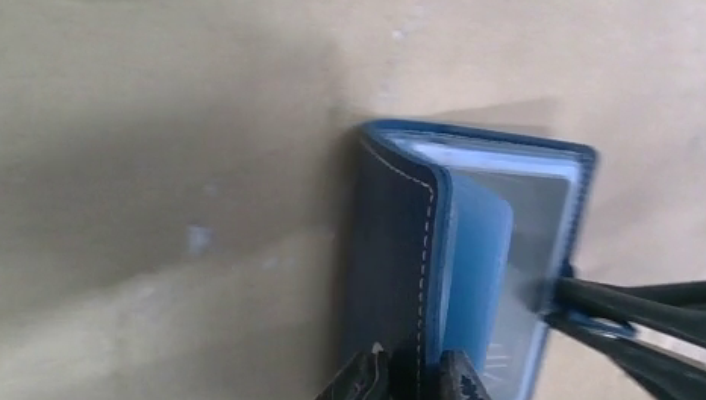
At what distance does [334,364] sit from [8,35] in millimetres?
126

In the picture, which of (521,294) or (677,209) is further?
(677,209)

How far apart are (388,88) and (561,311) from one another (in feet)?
0.319

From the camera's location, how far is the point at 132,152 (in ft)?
0.506

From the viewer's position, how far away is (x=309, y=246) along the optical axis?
0.190 metres

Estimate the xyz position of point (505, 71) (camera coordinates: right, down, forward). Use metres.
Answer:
(0.051, -0.043, 0.217)

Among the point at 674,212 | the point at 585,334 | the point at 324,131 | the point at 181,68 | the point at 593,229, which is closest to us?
the point at 181,68

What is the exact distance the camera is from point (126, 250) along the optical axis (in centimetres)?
15.9

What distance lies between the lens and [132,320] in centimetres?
16.5

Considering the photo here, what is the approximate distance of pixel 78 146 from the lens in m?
0.147

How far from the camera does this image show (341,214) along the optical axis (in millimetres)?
193

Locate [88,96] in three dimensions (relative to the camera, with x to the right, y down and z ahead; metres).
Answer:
(-0.054, -0.021, 0.146)

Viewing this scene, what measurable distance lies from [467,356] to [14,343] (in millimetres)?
98

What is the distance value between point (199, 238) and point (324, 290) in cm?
4.4

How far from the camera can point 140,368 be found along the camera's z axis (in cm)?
17.0

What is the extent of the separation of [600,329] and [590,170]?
0.226ft

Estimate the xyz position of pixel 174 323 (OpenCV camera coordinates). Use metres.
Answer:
(-0.045, 0.032, 0.172)

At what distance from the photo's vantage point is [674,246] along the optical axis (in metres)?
0.335

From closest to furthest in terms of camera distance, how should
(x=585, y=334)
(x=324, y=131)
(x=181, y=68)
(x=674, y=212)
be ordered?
(x=181, y=68) → (x=324, y=131) → (x=585, y=334) → (x=674, y=212)

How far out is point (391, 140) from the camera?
0.186 m

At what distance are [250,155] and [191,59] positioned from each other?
2.7 cm

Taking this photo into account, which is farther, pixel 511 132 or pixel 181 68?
pixel 511 132

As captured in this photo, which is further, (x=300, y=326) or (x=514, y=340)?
(x=514, y=340)
